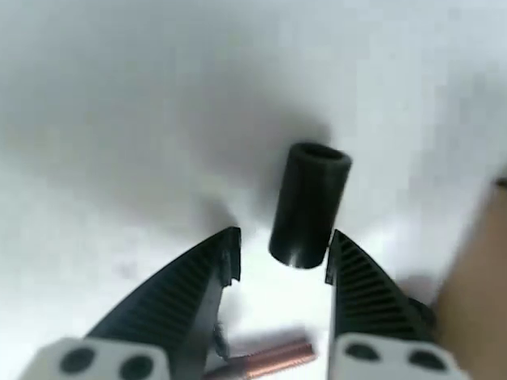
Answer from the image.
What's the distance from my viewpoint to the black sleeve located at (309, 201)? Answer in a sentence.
Looking through the camera, the black sleeve located at (309, 201) is about 10 centimeters away.

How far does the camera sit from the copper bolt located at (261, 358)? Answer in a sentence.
Looking through the camera, the copper bolt located at (261, 358) is about 14 centimeters away.

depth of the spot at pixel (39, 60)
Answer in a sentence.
Along the camera's viewing axis, the spot at pixel (39, 60) is 9 centimeters out.

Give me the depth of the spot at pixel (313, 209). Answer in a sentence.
The camera is separated from the spot at pixel (313, 209) by 10 centimeters.

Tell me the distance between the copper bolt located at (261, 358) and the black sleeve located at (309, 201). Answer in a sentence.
From the copper bolt located at (261, 358) to the black sleeve located at (309, 201) it is 7 centimeters.

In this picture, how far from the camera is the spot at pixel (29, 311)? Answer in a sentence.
The spot at pixel (29, 311) sits 13 centimeters from the camera.

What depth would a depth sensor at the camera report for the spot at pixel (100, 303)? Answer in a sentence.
Seen from the camera, the spot at pixel (100, 303) lies at a depth of 13 centimeters.

